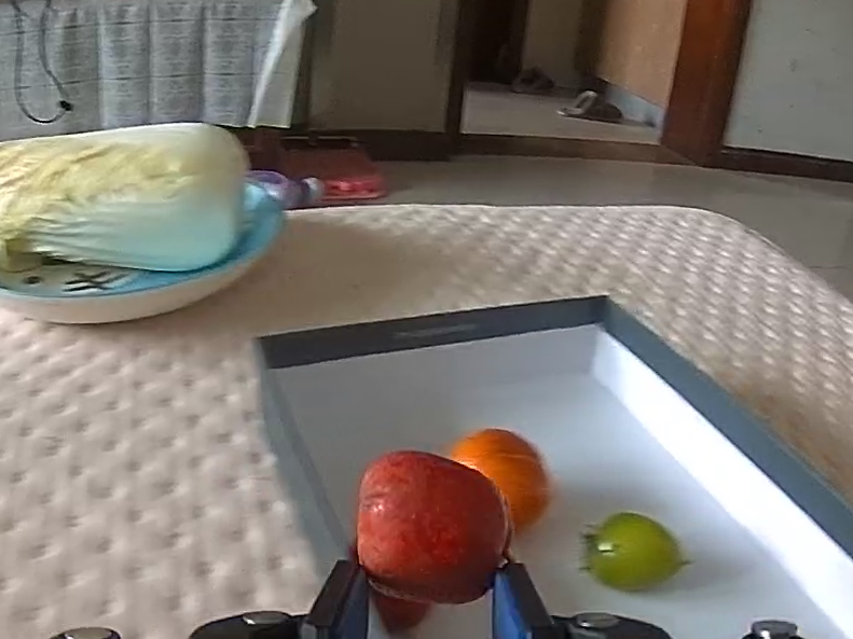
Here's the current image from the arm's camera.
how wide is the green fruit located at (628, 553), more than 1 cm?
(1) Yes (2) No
1
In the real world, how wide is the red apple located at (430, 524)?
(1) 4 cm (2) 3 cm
2
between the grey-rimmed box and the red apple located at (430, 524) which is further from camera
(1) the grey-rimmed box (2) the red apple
1
